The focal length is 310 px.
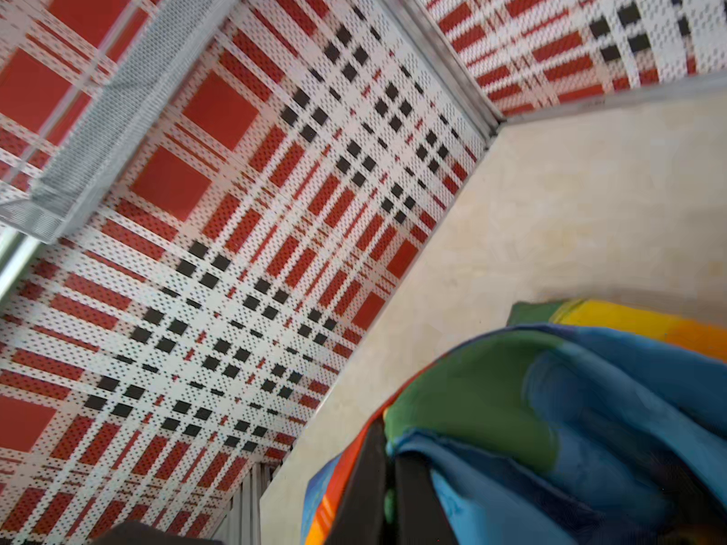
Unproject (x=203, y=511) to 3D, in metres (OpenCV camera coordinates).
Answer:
(-0.283, 0.400, 0.589)

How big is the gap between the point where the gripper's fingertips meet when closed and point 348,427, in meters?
0.38

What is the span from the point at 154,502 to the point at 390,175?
2.136 ft

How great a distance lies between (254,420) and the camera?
575 millimetres

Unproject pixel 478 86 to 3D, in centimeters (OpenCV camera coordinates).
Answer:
(20.3, -30.7, 51.2)

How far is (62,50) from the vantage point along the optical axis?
0.38 meters

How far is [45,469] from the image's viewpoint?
48.6 cm

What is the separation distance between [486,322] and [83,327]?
527 mm

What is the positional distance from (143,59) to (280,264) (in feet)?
0.93

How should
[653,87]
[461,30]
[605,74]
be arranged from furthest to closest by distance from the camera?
[461,30]
[605,74]
[653,87]

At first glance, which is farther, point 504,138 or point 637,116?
point 504,138

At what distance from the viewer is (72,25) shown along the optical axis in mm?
373

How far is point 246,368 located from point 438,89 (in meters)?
0.56

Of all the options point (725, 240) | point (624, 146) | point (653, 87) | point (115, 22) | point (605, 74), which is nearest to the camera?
point (725, 240)

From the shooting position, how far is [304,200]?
19.85 inches

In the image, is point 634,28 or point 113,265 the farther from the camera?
point 113,265

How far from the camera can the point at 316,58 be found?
0.46 m

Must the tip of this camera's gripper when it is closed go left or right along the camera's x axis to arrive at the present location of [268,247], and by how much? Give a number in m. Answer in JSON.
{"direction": "left", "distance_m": 0.157}

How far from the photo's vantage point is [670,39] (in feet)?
0.94

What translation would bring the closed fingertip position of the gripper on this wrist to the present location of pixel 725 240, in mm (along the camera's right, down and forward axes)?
(256, -71, 102)

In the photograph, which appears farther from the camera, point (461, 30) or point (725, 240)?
point (461, 30)

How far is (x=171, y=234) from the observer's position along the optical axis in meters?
0.46

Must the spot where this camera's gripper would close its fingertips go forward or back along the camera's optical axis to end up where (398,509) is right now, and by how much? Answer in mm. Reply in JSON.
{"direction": "back", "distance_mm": 34}

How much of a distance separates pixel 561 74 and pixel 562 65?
1.5 cm

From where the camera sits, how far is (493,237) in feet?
1.27

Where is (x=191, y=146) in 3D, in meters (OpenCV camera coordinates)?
(-0.230, -0.161, 0.436)

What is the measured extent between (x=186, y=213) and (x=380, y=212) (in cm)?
29.6
